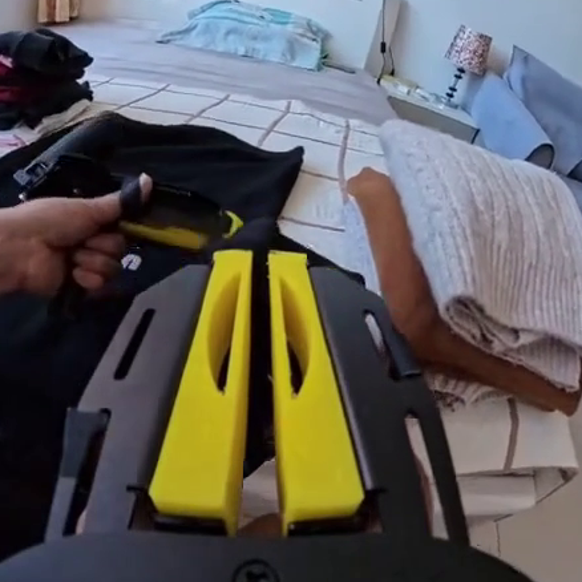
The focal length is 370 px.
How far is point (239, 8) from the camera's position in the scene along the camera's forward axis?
1769mm

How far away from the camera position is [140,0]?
1875 millimetres

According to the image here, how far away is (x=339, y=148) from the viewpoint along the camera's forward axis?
35.47 inches

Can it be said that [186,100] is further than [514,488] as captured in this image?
Yes

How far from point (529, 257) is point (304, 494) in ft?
1.194

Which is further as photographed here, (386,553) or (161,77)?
(161,77)

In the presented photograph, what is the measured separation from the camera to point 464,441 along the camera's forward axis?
0.379 m

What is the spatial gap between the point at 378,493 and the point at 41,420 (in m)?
0.387

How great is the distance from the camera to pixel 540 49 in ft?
6.204

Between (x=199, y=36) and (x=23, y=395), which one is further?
(x=199, y=36)

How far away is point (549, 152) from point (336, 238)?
1701 millimetres

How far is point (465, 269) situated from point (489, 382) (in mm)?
145

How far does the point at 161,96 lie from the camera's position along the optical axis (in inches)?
37.30

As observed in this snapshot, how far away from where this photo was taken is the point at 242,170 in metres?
0.643

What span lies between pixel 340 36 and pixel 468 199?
2.268 meters

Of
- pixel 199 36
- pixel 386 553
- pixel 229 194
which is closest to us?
pixel 386 553

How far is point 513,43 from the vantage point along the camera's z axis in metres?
1.898

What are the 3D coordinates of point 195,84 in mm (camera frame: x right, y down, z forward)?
(-308, -692, 1114)

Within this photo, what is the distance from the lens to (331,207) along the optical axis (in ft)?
2.162

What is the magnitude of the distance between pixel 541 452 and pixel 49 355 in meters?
0.596

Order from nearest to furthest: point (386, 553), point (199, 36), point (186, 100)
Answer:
1. point (386, 553)
2. point (186, 100)
3. point (199, 36)

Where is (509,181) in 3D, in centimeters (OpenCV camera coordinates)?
(24.0, -12.0, 36.1)

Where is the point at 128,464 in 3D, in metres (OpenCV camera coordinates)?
(-0.030, 0.032, 0.060)
